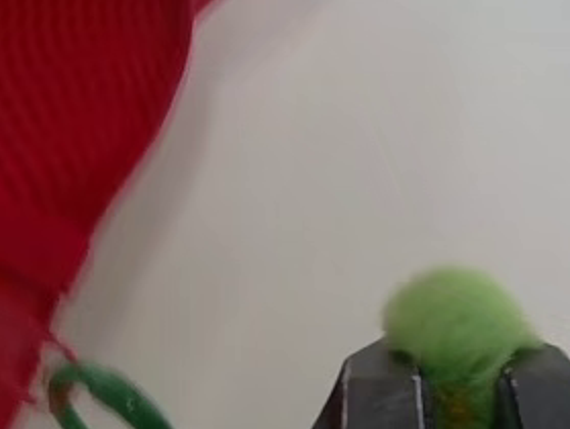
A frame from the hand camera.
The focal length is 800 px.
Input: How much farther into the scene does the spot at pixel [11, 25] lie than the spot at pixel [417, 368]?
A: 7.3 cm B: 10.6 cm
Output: A
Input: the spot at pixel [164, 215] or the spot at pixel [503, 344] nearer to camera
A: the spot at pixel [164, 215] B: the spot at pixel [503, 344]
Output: B
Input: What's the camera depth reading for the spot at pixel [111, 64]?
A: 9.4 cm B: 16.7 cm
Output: B
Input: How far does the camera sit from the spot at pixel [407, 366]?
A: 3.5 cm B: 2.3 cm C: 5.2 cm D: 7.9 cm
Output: D
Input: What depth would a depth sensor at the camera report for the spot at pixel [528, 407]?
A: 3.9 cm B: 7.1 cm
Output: B
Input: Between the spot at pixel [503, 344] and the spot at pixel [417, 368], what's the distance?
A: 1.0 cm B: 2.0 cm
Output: A
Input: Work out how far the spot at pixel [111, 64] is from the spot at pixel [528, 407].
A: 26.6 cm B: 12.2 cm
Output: B
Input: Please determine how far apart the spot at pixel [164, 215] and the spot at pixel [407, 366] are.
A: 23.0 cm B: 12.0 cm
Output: B
